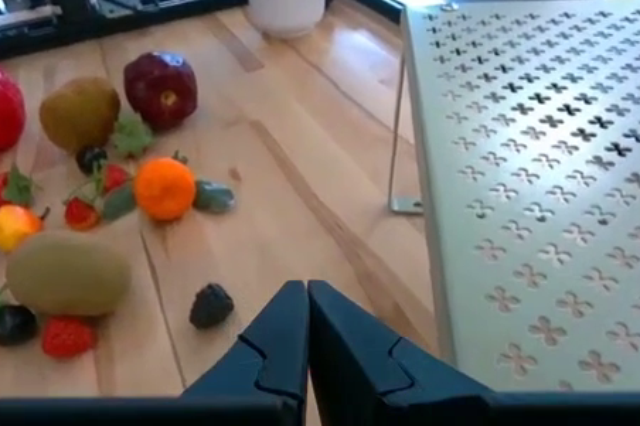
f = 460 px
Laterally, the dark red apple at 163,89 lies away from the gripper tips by 10 centimetres to the left.
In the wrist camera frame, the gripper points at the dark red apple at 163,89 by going up.
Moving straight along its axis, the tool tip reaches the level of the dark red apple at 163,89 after 32 centimetres.
